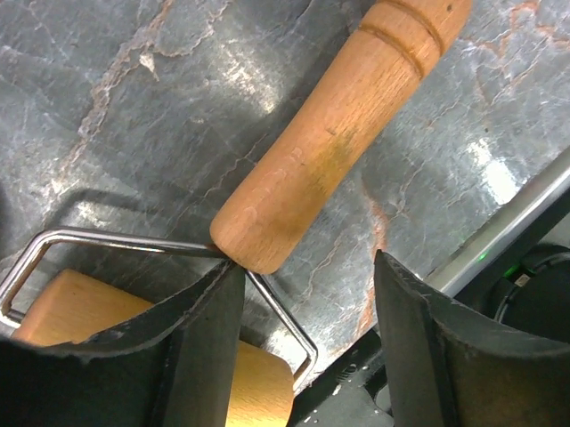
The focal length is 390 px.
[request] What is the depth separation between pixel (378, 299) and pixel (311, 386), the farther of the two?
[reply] 0.062 metres.
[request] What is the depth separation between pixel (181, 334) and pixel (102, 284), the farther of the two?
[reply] 0.060 metres.
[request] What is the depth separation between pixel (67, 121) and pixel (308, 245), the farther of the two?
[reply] 0.039 metres.
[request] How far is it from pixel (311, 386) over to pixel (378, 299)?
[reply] 0.088 metres.
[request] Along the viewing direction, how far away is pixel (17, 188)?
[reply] 0.129 metres.
